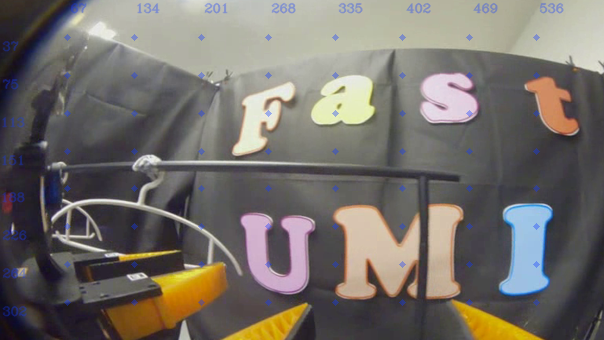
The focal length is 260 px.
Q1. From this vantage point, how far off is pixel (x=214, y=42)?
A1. 1.41 m.

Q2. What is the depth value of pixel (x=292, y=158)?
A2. That's 0.86 m.

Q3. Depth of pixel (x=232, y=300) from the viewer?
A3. I'd estimate 0.78 m.

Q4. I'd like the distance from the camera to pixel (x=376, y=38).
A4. About 1.61 m.

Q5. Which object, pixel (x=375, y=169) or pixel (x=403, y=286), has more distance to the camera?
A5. The farther one is pixel (x=403, y=286).

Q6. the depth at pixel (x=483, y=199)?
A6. Estimated at 0.52 m.

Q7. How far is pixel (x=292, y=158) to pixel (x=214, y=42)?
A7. 1.25 m

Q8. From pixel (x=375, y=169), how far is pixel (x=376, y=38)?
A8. Approximately 1.76 m.

